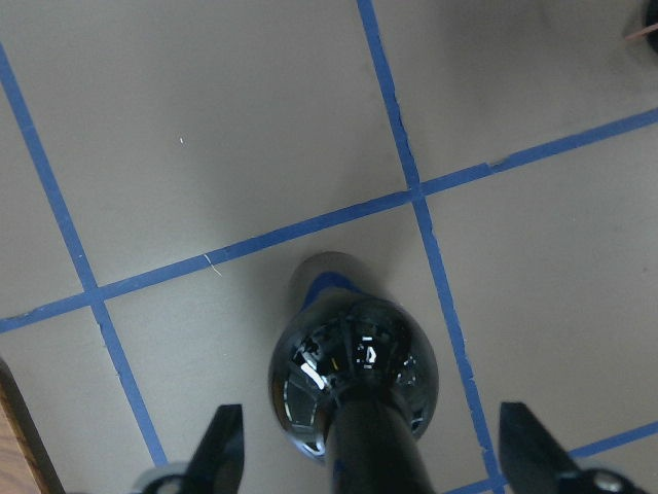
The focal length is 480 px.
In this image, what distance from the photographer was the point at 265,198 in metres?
0.333

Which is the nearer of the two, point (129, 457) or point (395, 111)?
point (395, 111)

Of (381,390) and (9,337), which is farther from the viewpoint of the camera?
(9,337)

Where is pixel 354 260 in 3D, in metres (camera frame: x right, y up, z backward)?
(0.015, -0.011, -0.342)

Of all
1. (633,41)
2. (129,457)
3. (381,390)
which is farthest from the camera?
(129,457)

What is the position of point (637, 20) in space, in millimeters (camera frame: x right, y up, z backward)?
(213, 158, -330)

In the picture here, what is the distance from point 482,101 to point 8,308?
0.364 metres

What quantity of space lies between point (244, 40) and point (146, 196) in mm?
124

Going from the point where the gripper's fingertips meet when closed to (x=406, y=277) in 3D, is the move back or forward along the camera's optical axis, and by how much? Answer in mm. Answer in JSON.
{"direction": "forward", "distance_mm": 187}

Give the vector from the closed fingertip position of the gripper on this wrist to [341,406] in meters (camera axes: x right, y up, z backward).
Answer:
(-0.009, 0.003, -0.005)

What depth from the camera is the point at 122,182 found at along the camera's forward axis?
326 millimetres

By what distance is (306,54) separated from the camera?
0.320m

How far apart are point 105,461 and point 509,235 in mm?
344

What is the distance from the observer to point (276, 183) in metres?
0.332

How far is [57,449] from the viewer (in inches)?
13.84

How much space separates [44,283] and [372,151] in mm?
248

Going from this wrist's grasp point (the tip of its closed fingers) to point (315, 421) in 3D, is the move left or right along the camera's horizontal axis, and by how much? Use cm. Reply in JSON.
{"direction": "left", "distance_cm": 1.9}

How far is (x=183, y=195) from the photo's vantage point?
0.330 metres

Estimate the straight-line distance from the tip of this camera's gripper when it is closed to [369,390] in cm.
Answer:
1.1

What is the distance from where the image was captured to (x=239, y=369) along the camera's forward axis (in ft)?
1.151

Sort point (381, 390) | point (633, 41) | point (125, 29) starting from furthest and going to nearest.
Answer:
1. point (633, 41)
2. point (125, 29)
3. point (381, 390)

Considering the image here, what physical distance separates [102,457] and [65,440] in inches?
1.16

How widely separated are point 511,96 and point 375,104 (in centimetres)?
9.6

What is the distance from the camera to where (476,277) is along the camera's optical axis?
0.351m

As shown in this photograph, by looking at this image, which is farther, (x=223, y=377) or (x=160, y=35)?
(x=223, y=377)

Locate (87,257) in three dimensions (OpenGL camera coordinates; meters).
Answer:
(-0.172, -0.008, -0.332)

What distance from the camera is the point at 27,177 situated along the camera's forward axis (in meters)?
0.322
